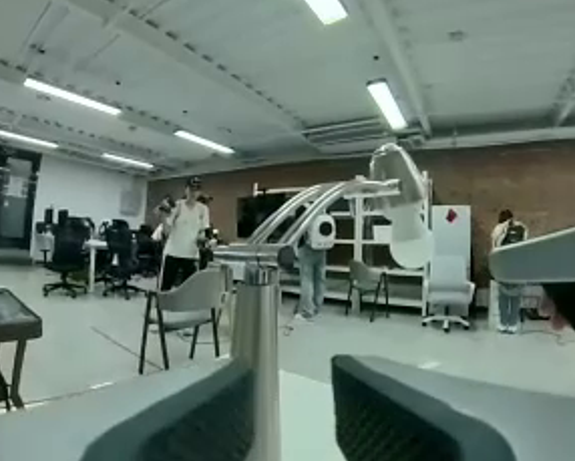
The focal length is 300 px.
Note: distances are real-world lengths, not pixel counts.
- Straight-line distance, the point at 105,107 to the point at 145,63?
- Around 0.79 m, point to point.
- Is the point at 310,369 more distant from the camera than 3.8 m? Write 1 for yes and 0 for no.
- 0
- Estimate the distance between the camera and the point at 105,107.
- Maybe 3.17 m.
- Order the point at 429,349 and the point at 555,119 by distance to the camera: which is closest?
- Going with the point at 429,349.
- Find the depth of the point at 145,63.
- Somewhere near 2.88 m.
- Can you tell how far the point at 39,141 is from the camera?
- The depth is 3.96 m.
- What's the range from the camera to the point at 471,180?
- Its depth is about 3.99 m.
